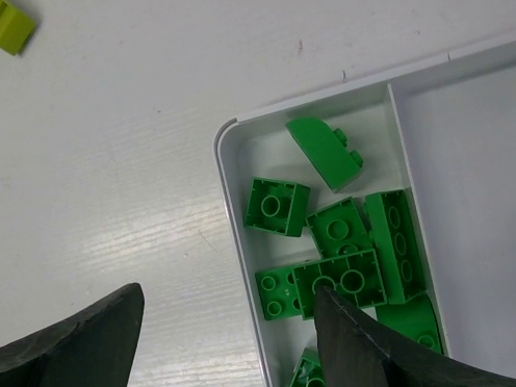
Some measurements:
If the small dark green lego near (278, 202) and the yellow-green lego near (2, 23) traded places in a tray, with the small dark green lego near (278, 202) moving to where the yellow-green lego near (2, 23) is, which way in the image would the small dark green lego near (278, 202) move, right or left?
Left
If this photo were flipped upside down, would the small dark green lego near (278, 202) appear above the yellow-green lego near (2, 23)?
Yes
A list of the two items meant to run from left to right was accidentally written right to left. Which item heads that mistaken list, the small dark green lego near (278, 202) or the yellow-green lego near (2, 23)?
The small dark green lego
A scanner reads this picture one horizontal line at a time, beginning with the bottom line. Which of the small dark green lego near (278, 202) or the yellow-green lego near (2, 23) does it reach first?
The small dark green lego
